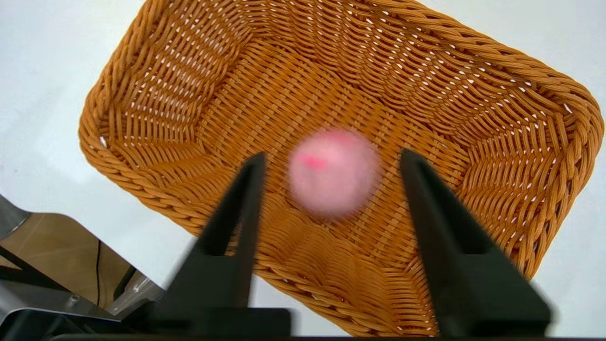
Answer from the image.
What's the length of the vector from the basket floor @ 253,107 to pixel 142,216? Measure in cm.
13.9 cm
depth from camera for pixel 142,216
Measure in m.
0.273 m
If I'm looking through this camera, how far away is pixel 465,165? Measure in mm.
252 mm
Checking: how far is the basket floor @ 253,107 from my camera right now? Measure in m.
0.276 m
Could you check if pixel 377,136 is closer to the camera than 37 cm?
Yes
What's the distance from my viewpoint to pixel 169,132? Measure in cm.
24.8 cm
